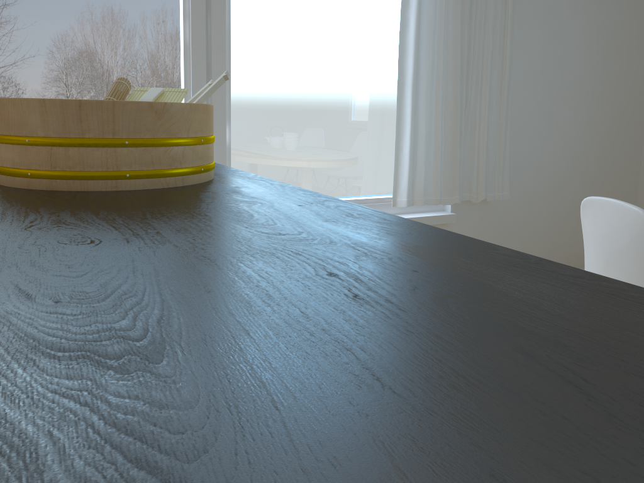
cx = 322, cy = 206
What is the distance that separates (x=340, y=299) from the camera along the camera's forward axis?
382 millimetres

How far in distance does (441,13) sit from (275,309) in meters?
2.68

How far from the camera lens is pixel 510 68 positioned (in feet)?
10.1

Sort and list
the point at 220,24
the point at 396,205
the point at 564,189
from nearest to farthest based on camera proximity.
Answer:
1. the point at 220,24
2. the point at 396,205
3. the point at 564,189

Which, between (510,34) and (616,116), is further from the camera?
(616,116)

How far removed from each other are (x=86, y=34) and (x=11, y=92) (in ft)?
1.18

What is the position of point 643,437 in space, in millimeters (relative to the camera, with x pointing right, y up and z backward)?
(130, -93, -225)

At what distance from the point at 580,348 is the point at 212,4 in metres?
2.35

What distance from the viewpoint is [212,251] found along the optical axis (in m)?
0.50

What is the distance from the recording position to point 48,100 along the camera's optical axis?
82 cm

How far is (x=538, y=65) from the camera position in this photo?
326 centimetres

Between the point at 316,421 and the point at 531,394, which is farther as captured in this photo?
the point at 531,394

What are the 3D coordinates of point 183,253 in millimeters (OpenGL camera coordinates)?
(-124, -42, -496)

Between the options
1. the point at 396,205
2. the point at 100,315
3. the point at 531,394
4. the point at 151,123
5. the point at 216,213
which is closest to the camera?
the point at 531,394

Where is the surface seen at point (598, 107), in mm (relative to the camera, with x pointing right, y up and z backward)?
(1776, 637, -3576)

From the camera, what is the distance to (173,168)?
0.91 metres

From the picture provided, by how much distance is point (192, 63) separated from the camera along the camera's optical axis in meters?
2.38

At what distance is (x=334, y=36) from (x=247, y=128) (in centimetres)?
64

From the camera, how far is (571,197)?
3592 mm

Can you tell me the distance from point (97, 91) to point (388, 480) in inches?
91.4

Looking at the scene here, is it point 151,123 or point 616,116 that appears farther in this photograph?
point 616,116

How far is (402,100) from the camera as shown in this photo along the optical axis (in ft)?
9.19

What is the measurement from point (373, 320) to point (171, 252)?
227mm
